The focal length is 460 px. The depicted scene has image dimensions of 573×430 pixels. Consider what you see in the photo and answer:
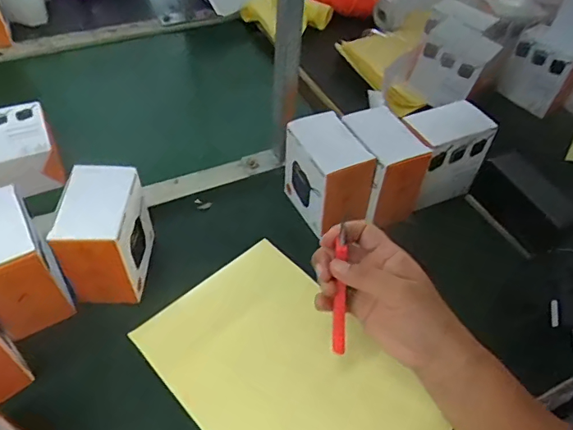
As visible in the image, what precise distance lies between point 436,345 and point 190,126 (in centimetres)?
88.0

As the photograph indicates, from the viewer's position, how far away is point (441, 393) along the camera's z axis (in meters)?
0.369

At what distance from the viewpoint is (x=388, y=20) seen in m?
0.878

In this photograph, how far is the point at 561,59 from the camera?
70.9 centimetres

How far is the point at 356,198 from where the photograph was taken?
539mm

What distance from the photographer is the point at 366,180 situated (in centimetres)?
52.6

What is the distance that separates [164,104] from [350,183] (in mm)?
663

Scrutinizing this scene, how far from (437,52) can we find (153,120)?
0.648 meters

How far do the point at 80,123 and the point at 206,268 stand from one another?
65.1cm

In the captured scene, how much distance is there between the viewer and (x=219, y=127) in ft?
3.633

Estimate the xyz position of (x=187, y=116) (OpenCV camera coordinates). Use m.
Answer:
(-0.230, -0.228, 1.078)

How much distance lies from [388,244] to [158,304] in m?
0.286

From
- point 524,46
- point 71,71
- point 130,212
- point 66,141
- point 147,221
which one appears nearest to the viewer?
point 130,212

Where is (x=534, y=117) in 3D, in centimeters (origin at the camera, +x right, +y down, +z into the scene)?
(41.7, -16.3, 77.9)

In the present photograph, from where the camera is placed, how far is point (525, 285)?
1.994ft

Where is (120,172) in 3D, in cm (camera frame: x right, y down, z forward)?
(-17.1, -4.4, 47.7)

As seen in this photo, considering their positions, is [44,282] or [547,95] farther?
[547,95]

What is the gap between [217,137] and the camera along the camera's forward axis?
112.9 centimetres

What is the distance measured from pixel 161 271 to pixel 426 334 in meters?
0.326

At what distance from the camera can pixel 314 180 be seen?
519mm

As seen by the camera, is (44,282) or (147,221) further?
(147,221)

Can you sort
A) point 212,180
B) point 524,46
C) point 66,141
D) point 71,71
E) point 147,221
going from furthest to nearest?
point 66,141 > point 71,71 > point 524,46 > point 212,180 > point 147,221

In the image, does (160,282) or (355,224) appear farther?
(160,282)
